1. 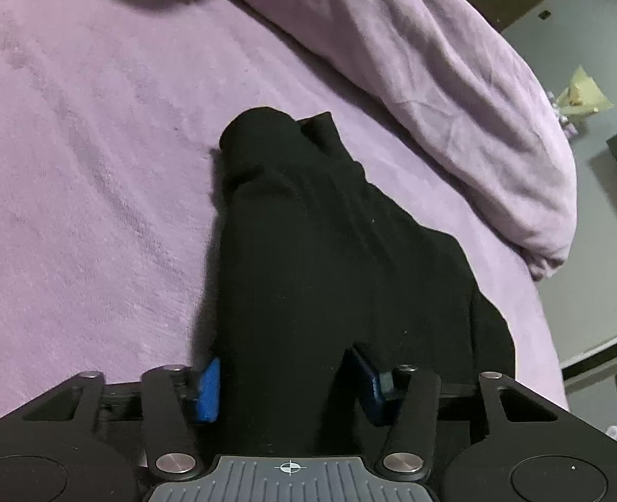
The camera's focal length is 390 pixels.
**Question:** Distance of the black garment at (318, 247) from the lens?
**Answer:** 6.8 in.

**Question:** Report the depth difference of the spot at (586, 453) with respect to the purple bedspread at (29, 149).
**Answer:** -3.1 in.

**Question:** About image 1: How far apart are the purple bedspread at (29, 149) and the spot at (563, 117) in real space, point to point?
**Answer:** 85.5 in.

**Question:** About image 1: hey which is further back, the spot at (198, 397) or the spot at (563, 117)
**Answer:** The spot at (563, 117).

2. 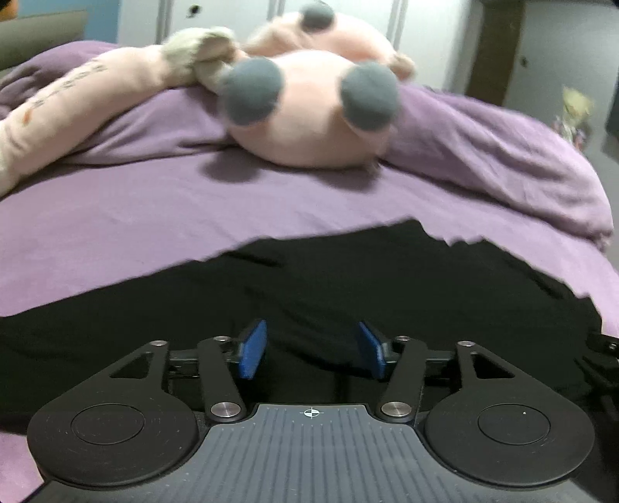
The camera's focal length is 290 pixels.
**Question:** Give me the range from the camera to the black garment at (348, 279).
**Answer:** 9.9 in.

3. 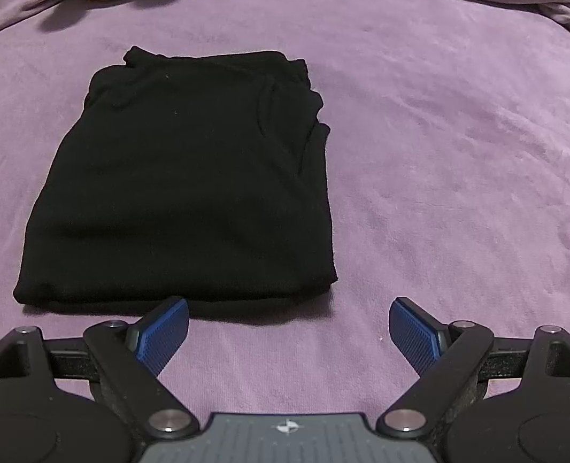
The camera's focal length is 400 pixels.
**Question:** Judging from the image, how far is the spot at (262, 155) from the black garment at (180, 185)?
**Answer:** 2.6 in.

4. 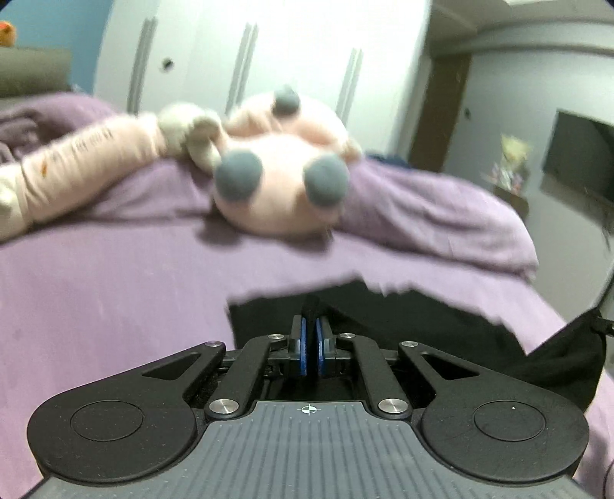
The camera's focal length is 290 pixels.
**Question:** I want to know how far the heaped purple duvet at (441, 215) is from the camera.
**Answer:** 26.0 in.

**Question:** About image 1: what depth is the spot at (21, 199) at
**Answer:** 4.7 in.

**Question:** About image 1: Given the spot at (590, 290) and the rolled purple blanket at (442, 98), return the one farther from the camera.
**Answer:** The spot at (590, 290).

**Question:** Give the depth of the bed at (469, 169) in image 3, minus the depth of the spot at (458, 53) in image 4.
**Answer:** -87.5 in.

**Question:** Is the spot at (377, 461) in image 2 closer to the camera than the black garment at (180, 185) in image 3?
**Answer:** Yes.

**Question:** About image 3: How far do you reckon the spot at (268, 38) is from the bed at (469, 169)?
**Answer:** 11.0 in.

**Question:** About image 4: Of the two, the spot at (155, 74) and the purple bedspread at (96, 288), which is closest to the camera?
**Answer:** The purple bedspread at (96, 288).

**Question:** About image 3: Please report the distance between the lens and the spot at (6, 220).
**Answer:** 11.8 in.

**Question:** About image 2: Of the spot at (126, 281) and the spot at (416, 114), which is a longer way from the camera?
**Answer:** The spot at (416, 114).

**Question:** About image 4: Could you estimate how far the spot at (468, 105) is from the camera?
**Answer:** 101.1 in.

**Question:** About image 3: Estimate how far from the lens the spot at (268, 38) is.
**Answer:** 17.2 in.

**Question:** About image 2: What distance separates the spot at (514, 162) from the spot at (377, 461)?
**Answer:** 23.3 in.

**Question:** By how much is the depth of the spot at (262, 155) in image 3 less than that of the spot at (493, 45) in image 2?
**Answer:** 75.1 in.

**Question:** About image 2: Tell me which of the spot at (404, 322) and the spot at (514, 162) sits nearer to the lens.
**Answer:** The spot at (404, 322).

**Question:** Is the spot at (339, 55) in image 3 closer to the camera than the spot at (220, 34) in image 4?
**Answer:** Yes.

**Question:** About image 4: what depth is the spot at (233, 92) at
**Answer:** 71.1 in.

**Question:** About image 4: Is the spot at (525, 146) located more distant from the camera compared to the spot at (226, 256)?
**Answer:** Yes.

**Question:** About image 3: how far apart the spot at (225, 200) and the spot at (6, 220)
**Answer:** 8.5 in.

